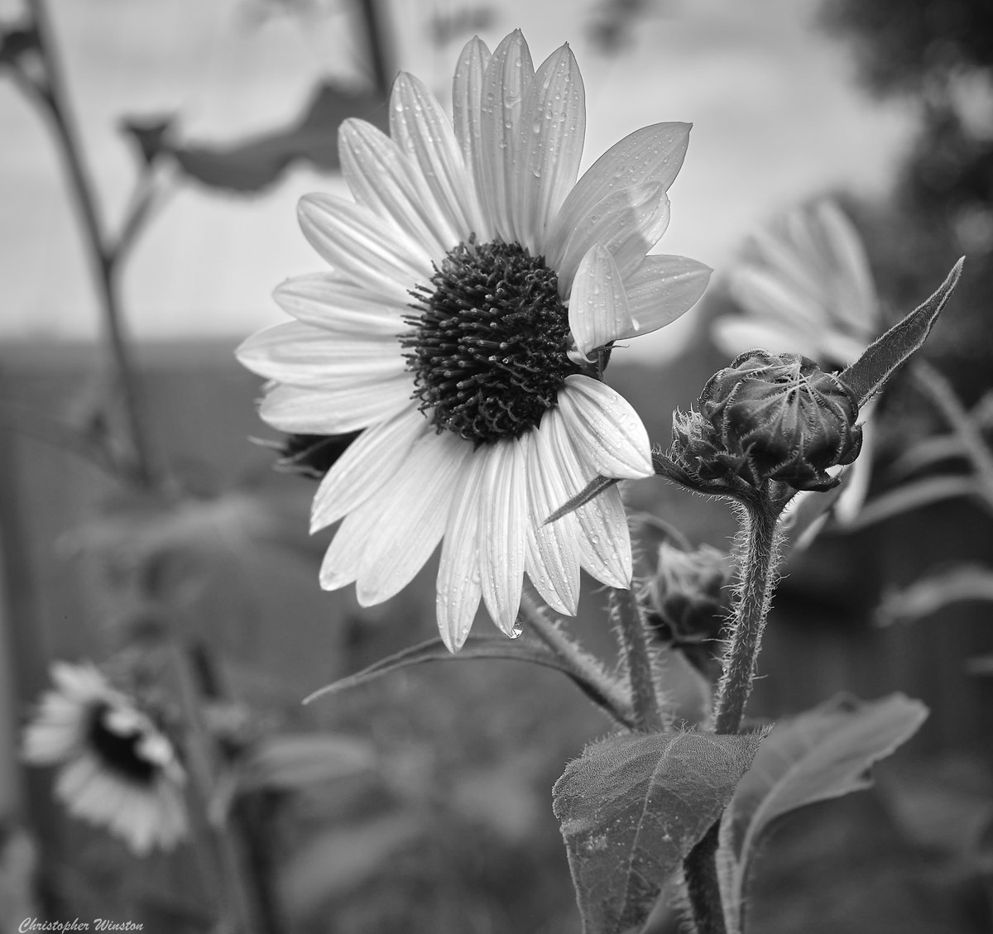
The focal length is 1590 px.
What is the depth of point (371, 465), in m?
0.26
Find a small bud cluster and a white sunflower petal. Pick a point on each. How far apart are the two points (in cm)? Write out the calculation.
Small bud cluster: at (769, 423), depth: about 21.6 cm
White sunflower petal: at (547, 146), depth: about 24.0 cm
Difference in the image plane: about 5.2 cm
Depth difference = 24.0 - 21.6 = 2.4 cm
Distance = sqrt(difference in the image plane^2 + depth difference^2) = sqrt(5.2^2 + 2.4^2) = 5.7 cm
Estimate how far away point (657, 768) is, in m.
0.21
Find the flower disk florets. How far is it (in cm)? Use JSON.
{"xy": [488, 342], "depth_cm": 26.1}
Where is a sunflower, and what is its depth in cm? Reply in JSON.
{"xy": [477, 338], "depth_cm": 26.5}
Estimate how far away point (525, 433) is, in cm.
25.1
